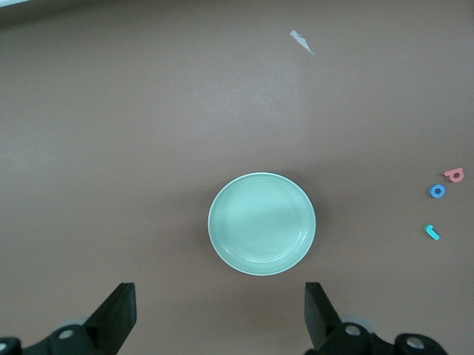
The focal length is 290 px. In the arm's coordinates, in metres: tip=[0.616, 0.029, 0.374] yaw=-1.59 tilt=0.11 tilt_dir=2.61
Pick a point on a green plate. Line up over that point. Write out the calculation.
Green plate: pixel (261, 223)
Going straight down, the gripper lands at: (244, 177)
Gap right in the picture ≈ 0.031 m
Gap up in the picture ≈ -0.091 m
Picture right, in the arm's axes = (cos(yaw), sin(yaw)) = (cos(-1.59), sin(-1.59)) = (-0.019, -1.000)
Picture up, in the arm's axes = (-sin(yaw), cos(yaw)) = (1.000, -0.019)
Move = gap right * picture right + gap up * picture up = 0.031 * (-0.019, -1.000) + (-0.091) * (1.000, -0.019) = (-0.092, -0.029) m
New position = tip + move = (0.616, 0.029) + (-0.092, -0.029) = (0.524, 0.000) m
Distance to move = sqrt((-0.092)^2 + (-0.029)^2) = 0.096 m
Lined up before moving (within 0.02 m)? 0.096 >= 0.02, so no
